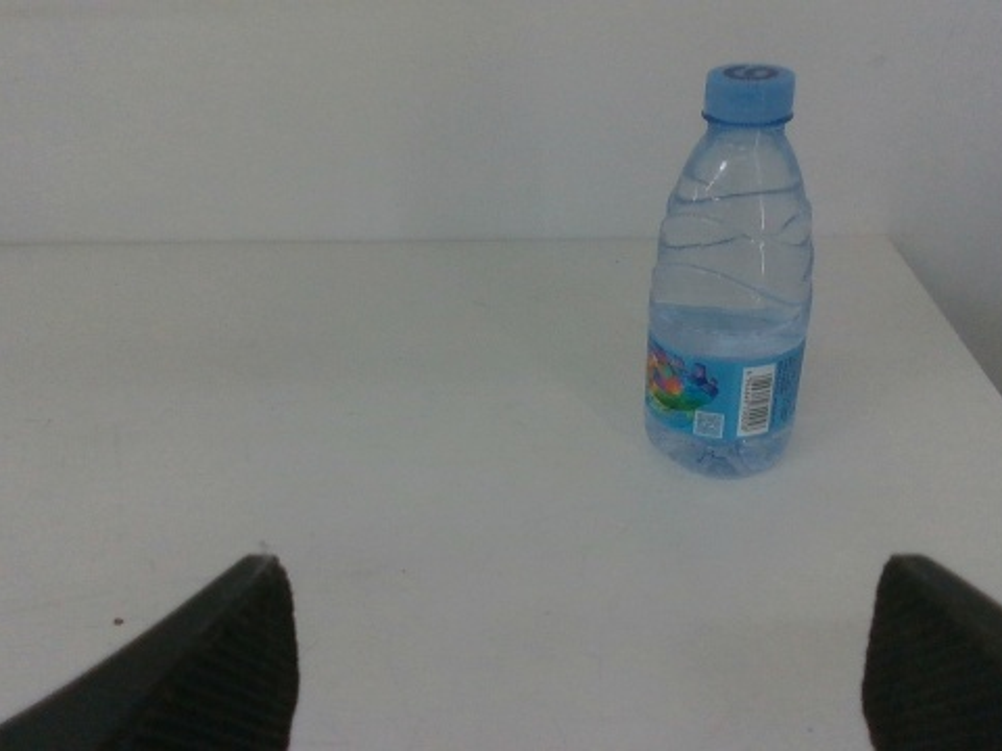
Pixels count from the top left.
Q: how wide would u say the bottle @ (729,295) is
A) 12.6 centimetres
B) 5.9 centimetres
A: B)
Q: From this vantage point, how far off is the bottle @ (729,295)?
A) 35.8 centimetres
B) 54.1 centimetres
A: A)
